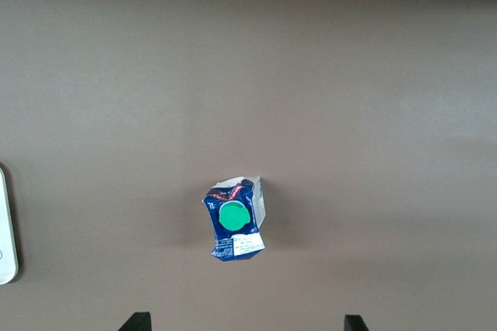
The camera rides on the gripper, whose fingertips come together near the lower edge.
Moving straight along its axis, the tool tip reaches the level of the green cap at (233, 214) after 20.5 centimeters.
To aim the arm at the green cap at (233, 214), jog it 3.1 centimeters to the left and 2.4 centimeters up.
